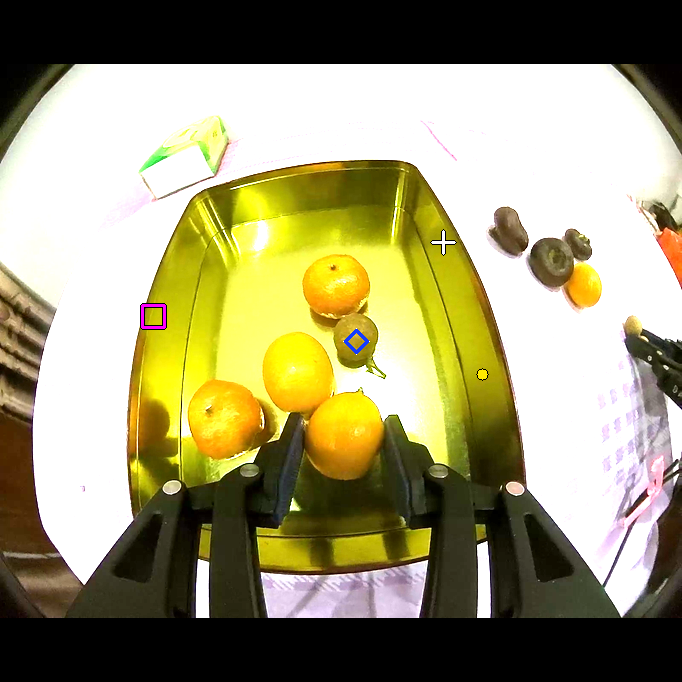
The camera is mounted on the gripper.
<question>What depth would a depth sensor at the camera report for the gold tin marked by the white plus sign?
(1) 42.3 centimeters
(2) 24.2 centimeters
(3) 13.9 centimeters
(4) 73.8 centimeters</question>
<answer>3</answer>
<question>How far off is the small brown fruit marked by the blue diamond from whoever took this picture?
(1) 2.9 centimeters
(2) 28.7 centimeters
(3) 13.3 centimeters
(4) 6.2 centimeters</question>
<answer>3</answer>
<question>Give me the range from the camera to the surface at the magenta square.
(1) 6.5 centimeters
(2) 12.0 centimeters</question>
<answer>2</answer>
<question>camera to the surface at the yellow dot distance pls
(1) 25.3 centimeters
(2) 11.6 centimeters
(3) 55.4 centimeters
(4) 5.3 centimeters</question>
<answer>2</answer>
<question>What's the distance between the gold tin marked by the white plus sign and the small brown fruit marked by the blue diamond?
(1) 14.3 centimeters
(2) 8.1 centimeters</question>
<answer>2</answer>
